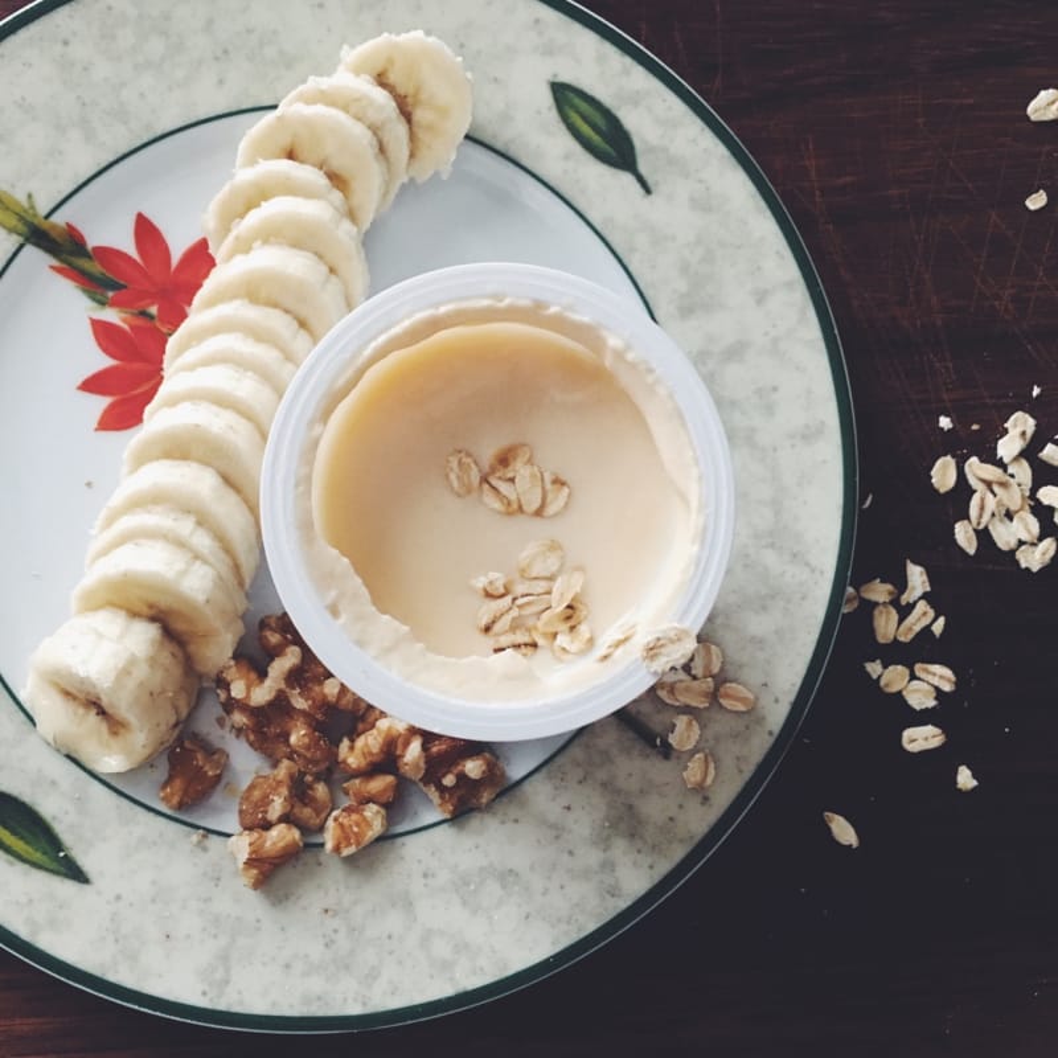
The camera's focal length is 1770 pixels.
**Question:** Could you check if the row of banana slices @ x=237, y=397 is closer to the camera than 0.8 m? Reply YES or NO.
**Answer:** YES.

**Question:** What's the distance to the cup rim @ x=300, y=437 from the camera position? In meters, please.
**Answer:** 0.329 m.

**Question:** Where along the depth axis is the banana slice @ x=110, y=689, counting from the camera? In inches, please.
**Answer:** 13.2 in.

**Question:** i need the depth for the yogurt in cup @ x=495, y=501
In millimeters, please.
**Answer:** 343 mm.

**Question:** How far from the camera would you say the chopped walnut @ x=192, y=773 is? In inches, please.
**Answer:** 14.1 in.

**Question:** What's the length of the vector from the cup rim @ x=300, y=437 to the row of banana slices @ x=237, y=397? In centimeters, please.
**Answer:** 2.2 cm.

